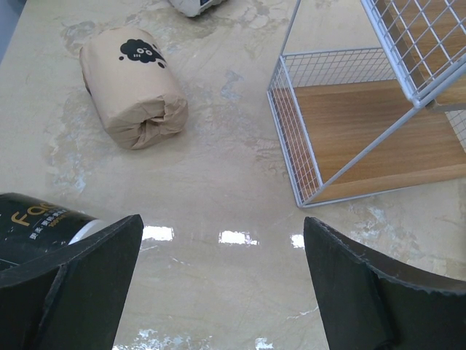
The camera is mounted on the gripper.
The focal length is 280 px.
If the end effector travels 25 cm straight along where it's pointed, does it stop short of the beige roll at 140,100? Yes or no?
No
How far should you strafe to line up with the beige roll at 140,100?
Left by 9.9 cm
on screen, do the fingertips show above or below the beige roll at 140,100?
Below
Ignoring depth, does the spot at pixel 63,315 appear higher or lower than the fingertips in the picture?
Lower
